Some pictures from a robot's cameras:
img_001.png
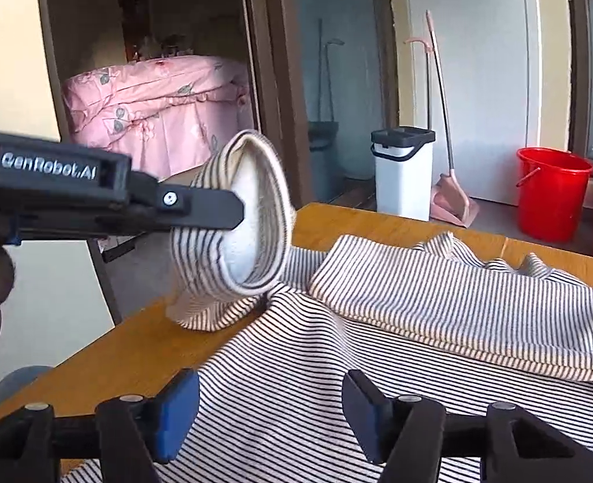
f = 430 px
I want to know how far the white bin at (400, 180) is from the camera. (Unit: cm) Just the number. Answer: 156
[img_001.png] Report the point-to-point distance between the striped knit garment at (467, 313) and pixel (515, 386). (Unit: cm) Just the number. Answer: 8
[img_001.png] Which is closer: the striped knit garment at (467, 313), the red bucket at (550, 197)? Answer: striped knit garment
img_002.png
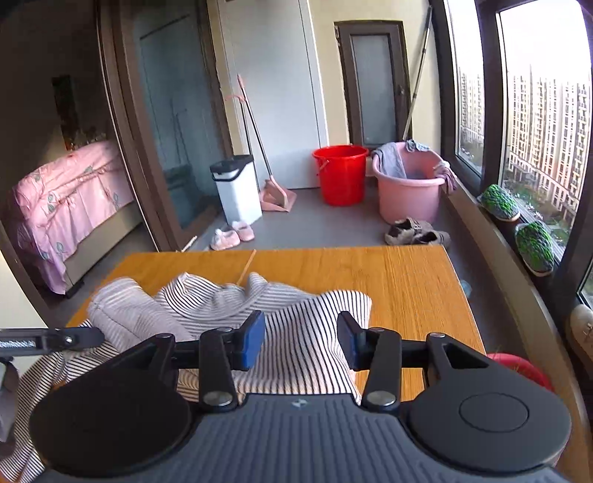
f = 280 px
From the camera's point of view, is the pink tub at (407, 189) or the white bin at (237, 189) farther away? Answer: white bin
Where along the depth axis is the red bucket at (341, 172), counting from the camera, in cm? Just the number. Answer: 154
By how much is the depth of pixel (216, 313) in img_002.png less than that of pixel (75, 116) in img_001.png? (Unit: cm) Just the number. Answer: 95
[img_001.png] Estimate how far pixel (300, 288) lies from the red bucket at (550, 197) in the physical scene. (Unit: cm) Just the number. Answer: 151
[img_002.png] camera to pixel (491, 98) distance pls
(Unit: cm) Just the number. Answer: 83
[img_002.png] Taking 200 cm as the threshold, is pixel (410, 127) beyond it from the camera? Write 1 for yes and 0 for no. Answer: 0
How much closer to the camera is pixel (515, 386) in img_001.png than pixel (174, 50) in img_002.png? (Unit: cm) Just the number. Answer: 115
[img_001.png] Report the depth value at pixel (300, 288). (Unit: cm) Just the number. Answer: 34
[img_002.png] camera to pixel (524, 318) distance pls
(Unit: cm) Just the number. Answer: 63
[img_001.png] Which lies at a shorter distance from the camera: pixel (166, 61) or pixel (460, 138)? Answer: pixel (166, 61)
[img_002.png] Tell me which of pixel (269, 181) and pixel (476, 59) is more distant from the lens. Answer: pixel (269, 181)
